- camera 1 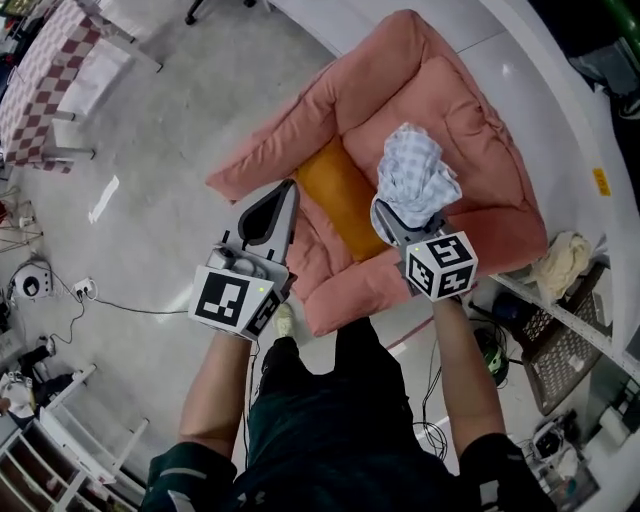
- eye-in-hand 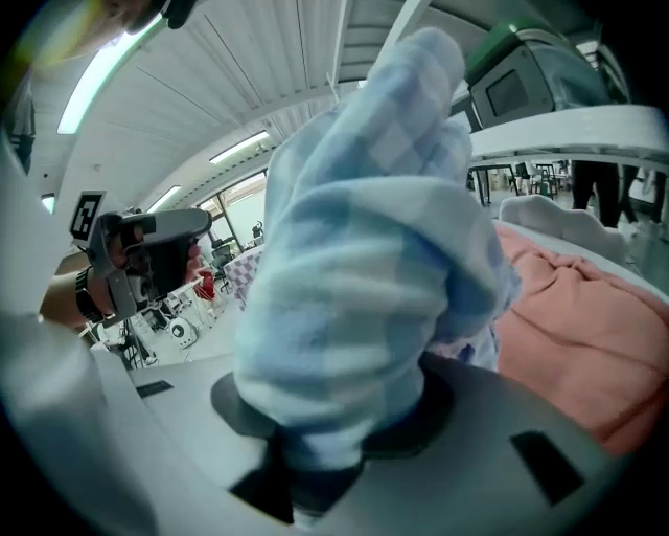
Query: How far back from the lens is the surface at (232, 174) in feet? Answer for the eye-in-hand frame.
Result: 11.4 ft
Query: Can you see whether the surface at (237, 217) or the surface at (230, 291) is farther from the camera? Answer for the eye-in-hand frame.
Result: the surface at (237, 217)
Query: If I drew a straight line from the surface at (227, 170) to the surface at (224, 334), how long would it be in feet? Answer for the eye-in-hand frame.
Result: 13.6 ft
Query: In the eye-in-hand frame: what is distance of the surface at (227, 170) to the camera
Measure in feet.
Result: 11.2 ft
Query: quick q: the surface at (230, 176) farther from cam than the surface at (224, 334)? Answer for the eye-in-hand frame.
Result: yes
